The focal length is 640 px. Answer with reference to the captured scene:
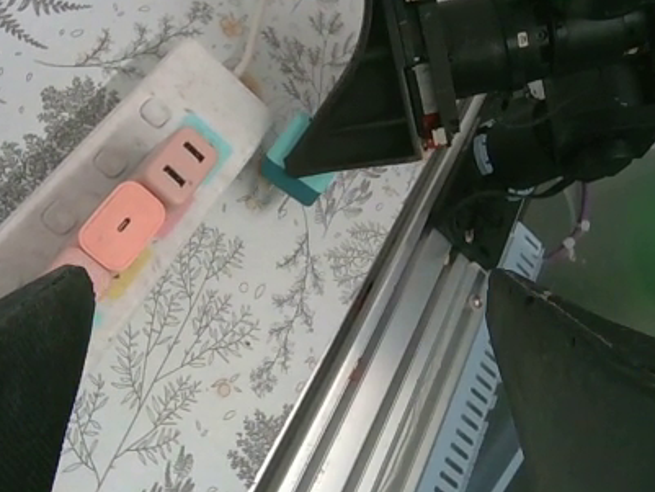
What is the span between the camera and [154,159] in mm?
300

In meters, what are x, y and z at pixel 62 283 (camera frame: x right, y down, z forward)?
(-0.055, 0.008, 0.129)

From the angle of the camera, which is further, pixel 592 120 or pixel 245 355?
pixel 592 120

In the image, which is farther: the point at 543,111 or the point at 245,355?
the point at 543,111

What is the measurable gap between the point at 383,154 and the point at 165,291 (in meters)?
0.147

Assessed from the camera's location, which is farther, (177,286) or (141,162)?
(177,286)

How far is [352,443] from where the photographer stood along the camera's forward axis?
41.6 cm

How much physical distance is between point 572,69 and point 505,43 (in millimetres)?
44

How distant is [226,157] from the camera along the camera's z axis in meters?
0.375

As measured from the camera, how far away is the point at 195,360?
36.8 centimetres

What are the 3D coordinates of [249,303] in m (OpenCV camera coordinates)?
(-0.049, 0.035, 0.396)

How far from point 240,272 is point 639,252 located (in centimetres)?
44.0

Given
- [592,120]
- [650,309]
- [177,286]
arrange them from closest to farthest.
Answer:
1. [177,286]
2. [592,120]
3. [650,309]

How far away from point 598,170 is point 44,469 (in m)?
0.417

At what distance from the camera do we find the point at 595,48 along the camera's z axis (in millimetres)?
339

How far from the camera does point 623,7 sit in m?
0.302

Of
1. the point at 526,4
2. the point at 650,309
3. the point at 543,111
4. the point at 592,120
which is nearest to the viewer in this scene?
the point at 526,4

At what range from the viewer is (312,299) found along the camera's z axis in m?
0.423

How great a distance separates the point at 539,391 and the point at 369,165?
0.260m

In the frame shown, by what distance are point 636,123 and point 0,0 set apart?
0.395 metres

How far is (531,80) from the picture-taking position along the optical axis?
1.160 ft

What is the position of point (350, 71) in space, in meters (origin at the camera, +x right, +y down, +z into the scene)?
(0.012, -0.095, 0.342)

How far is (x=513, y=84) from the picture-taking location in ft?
1.158
